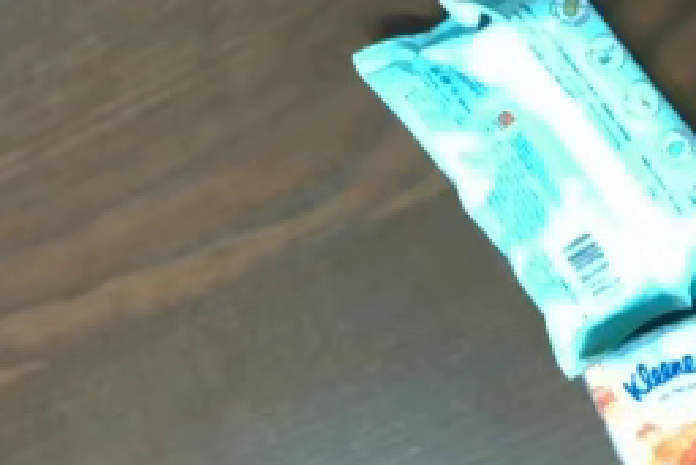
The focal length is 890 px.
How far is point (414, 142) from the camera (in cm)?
33.3
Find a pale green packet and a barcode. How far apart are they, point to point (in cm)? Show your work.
Pale green packet: pixel (618, 216), depth ~ 29.1 cm
Barcode: pixel (588, 259), depth ~ 29.4 cm
Gap across the image ~ 1.7 cm
Depth gap = 29.4 - 29.1 = 0.3 cm
Total distance = sqrt(gap across the image**2 + depth gap**2) = sqrt(1.7**2 + 0.3**2) = 1.7 cm
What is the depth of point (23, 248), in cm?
36.3
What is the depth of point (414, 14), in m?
0.342
